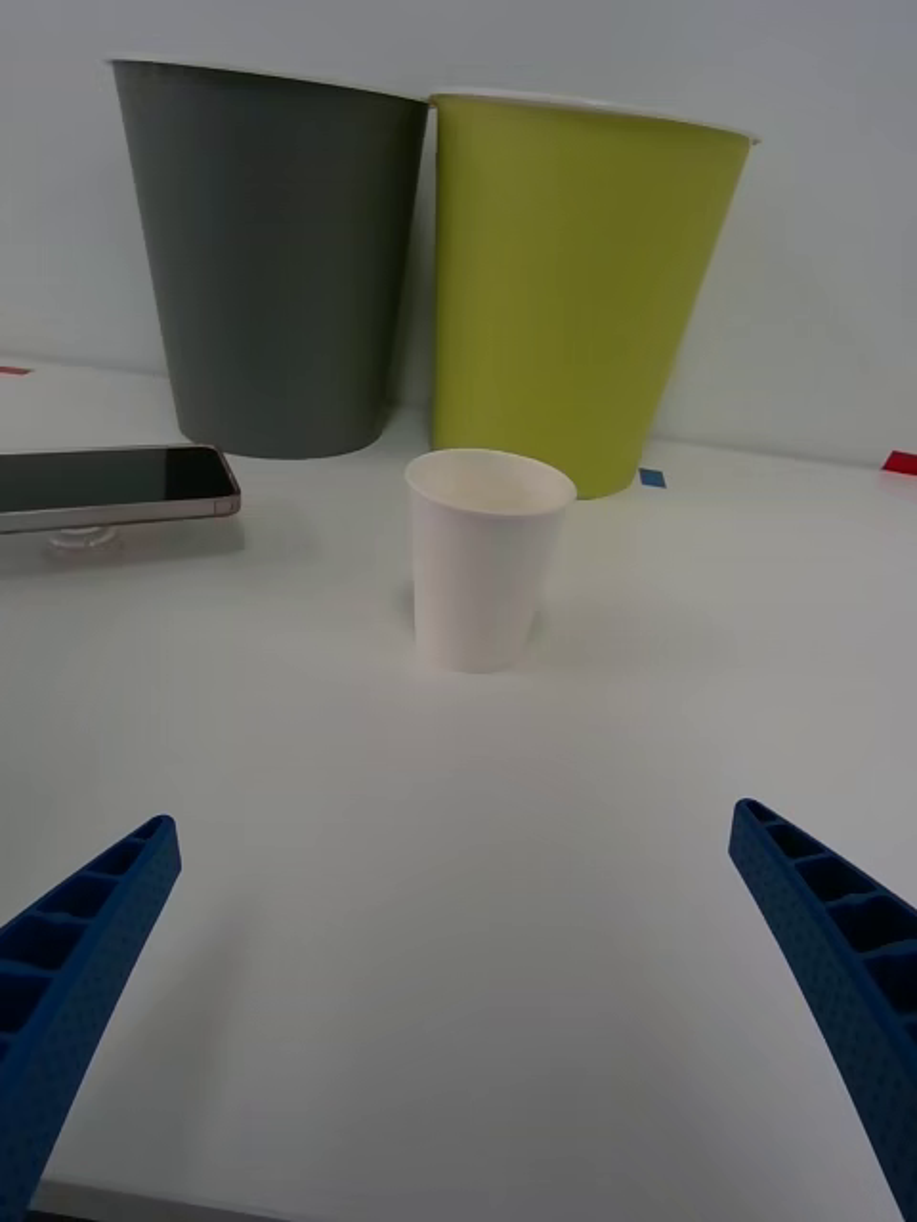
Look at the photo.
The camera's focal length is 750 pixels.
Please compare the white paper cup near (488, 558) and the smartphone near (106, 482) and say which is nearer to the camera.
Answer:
the white paper cup
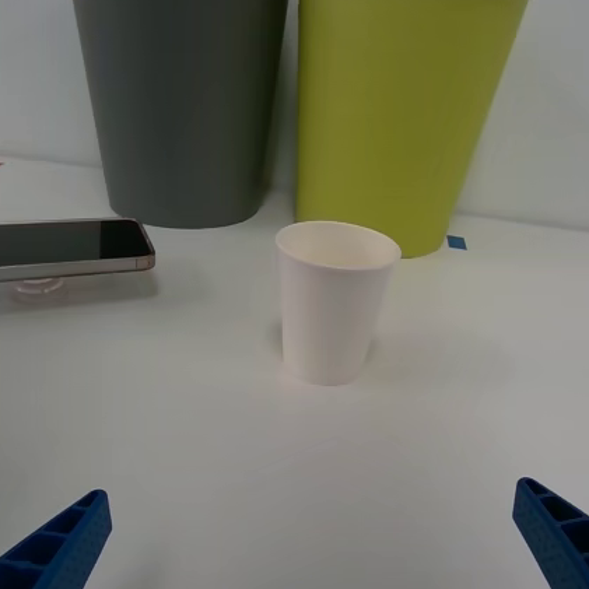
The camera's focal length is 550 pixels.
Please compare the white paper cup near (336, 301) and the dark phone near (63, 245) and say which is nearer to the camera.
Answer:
the white paper cup
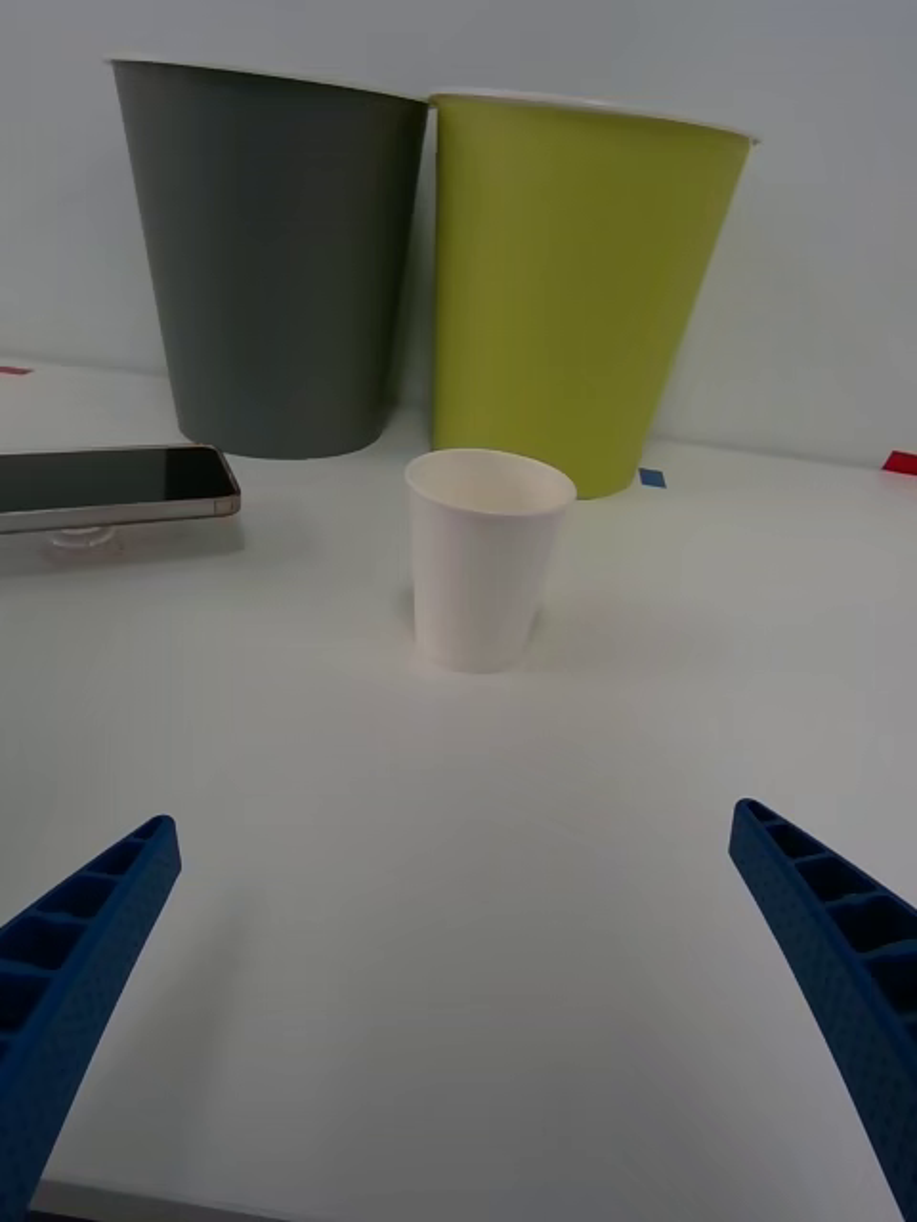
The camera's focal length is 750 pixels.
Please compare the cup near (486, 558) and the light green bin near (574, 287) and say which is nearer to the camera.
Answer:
the cup
